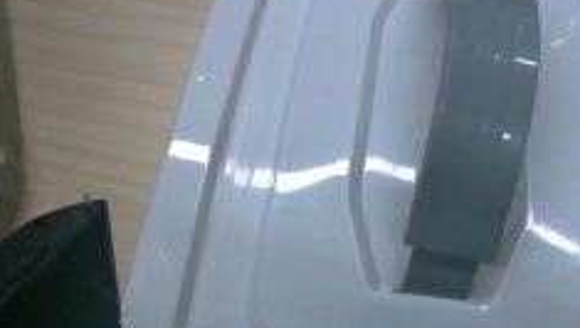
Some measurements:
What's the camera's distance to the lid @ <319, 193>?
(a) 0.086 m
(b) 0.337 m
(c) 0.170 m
c
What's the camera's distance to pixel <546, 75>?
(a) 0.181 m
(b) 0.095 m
a
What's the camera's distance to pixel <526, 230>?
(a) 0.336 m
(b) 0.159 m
b
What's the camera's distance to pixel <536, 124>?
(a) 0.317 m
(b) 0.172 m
b
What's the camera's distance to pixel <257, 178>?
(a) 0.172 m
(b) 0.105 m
a
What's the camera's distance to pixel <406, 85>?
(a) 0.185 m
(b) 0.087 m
a
